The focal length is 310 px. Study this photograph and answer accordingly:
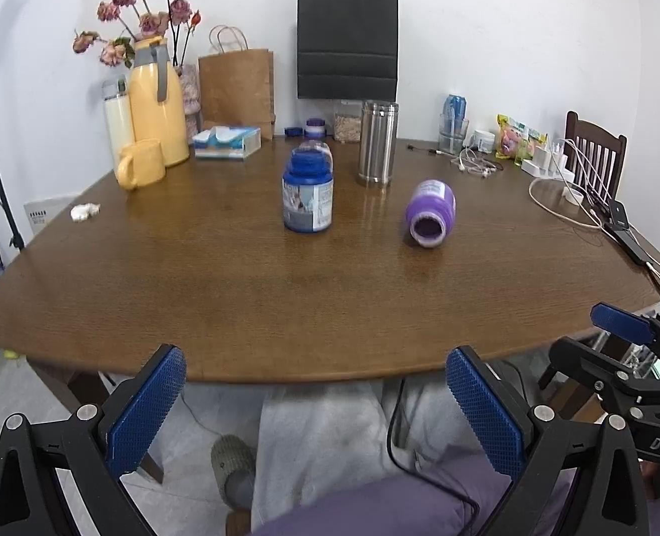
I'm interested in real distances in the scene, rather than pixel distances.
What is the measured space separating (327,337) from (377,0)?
2.511ft

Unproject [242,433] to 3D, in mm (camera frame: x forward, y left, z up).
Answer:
(810, 259, -504)

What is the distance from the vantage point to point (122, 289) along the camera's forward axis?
28.0 cm

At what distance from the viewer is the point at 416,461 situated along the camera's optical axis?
0.296 metres

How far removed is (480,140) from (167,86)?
900 mm

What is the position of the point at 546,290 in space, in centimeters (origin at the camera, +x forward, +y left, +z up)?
(31.5, -27.0, -3.0)

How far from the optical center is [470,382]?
3.53 inches

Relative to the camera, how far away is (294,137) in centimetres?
81.3

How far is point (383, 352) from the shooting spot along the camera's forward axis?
0.244 meters

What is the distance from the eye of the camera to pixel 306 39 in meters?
0.598

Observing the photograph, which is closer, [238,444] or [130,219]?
[130,219]

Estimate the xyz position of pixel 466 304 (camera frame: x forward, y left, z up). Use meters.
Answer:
(0.294, -0.140, -0.037)

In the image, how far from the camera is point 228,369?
221mm

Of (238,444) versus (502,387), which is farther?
(238,444)

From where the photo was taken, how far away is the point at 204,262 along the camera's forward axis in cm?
32.8

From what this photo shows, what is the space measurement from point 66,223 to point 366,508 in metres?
0.591

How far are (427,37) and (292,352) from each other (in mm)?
922

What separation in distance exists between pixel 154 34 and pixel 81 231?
490 millimetres

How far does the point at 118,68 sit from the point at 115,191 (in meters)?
0.527

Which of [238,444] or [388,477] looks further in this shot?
[238,444]

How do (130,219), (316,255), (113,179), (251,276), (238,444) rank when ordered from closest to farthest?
(251,276), (316,255), (130,219), (113,179), (238,444)

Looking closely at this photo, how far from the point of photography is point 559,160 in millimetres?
694

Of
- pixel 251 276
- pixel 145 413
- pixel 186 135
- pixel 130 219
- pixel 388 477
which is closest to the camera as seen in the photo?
pixel 145 413
